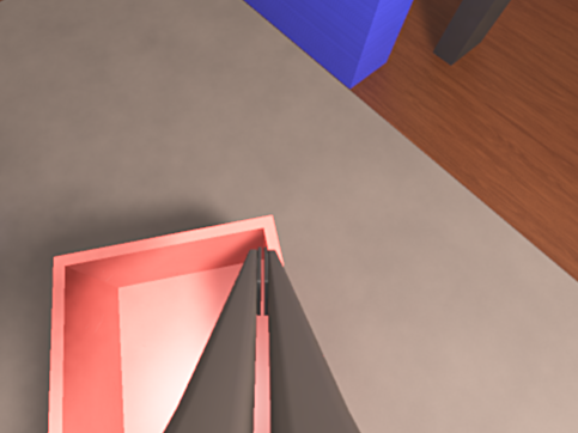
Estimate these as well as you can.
(1) Which one is closer up, the spot at pixel x=8, y=11 or the bin near x=143, y=345?
Solution: bin near x=143, y=345
(2) How far are the spot at pixel x=566, y=171 and the bin near x=143, y=345 from each other? (in cm) Leave out the unit.
Solution: 142.8
(3) Farther one, the spot at pixel x=419, y=306 or the spot at pixel x=427, y=110?
Solution: spot at pixel x=427, y=110
